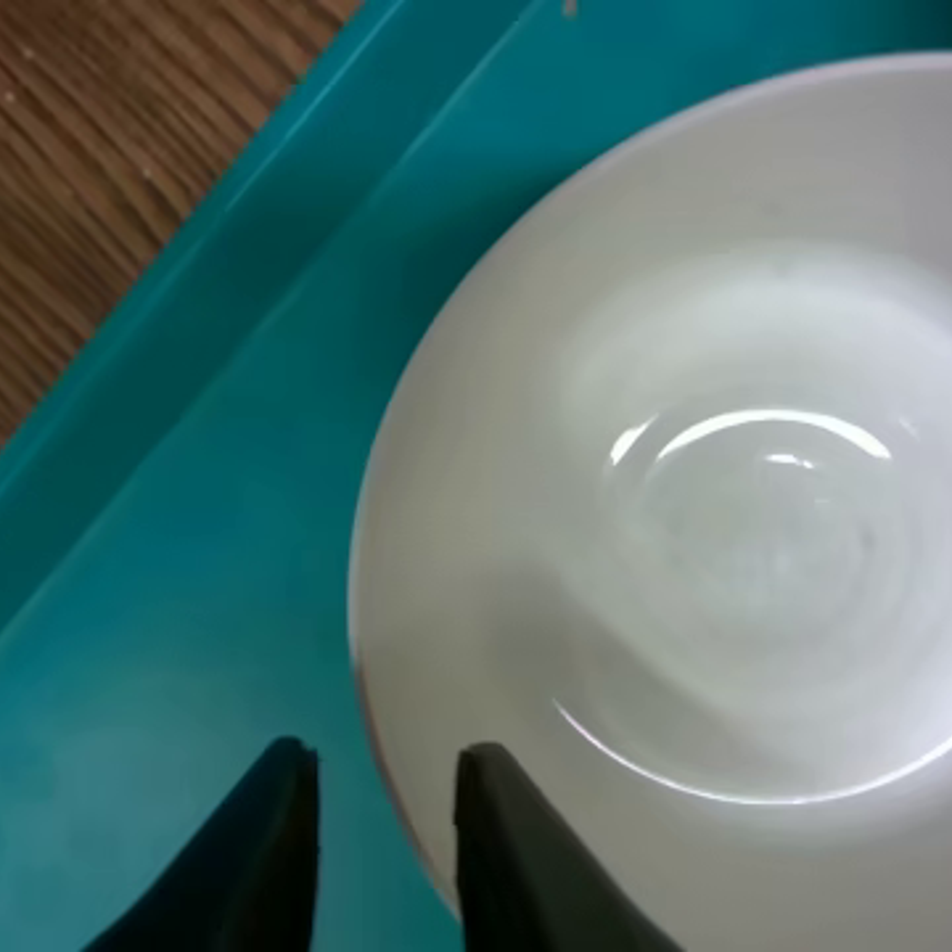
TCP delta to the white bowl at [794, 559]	Right 6.2 cm, up 0.5 cm, forward 4.1 cm.
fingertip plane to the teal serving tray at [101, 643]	5.9 cm.
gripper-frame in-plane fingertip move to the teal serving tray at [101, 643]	Left 5.2 cm, down 2.3 cm.
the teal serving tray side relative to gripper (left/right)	Left.
